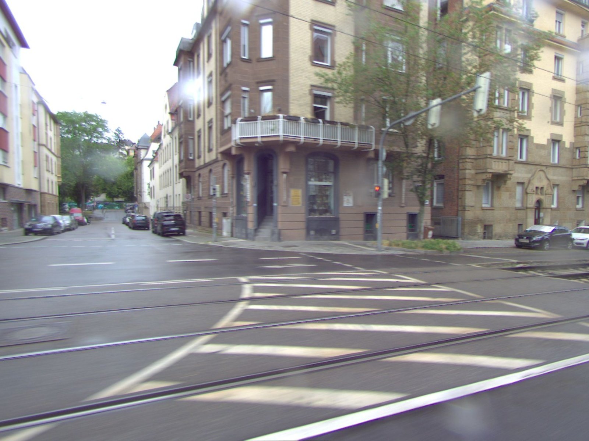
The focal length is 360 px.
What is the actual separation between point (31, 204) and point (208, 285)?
1910 inches

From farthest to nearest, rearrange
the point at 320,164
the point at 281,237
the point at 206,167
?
the point at 206,167, the point at 320,164, the point at 281,237

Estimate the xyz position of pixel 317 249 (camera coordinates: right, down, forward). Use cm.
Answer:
(96, 118, 1533)

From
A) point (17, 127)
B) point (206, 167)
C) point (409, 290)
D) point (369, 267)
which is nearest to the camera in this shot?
point (409, 290)

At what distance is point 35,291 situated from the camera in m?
6.48

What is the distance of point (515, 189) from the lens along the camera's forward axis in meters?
27.7

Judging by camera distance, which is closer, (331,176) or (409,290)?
(409,290)

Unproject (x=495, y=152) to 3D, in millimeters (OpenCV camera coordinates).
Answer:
(13577, -4424, 24668)

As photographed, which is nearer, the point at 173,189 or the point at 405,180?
the point at 405,180

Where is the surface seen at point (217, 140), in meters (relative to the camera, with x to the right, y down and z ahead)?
(-4.49, -4.45, 21.07)

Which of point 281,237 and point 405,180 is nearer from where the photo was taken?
point 281,237

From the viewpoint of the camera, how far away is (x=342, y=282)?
7.88 metres

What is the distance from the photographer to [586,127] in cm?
2992

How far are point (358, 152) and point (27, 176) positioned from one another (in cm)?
3731

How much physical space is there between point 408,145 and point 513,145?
13.4m

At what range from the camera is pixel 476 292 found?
7.34 metres

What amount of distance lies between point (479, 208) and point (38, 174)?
54593 mm

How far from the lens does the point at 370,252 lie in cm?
1458

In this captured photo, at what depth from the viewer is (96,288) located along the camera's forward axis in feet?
22.8

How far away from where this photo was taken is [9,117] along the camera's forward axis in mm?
31904

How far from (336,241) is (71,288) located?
12.8 metres

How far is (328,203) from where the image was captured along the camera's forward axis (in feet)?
67.2

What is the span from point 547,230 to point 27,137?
157 ft
